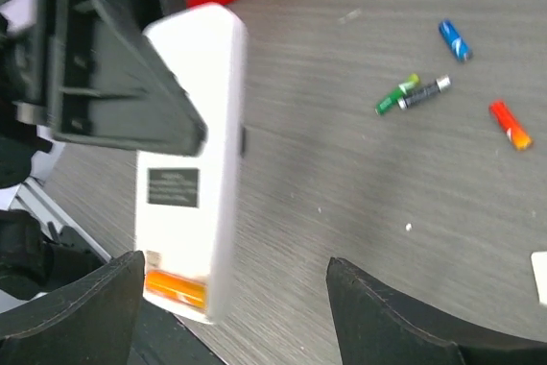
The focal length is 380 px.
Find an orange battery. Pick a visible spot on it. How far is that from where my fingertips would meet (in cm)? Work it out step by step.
Where the fingertips would meet: pixel (234, 265), depth ≈ 14.9 cm
Orange battery: pixel (518, 135), depth ≈ 26.8 cm
Ahead = object depth − fingertip depth = 26.8 − 14.9 = 11.9 cm
Right of the fingertips ≈ 20.3 cm
Down from the fingertips ≈ -7.8 cm
Straight-line distance = √(ahead² + right² + down²) = √(11.9² + 20.3² + (-7.8)²) = 24.8 cm
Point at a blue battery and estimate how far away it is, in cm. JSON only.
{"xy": [454, 39], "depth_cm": 31.3}
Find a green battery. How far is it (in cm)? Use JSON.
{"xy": [411, 83], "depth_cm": 32.5}
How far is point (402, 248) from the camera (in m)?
0.300
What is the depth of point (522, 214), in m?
0.262
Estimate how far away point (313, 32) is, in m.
0.415
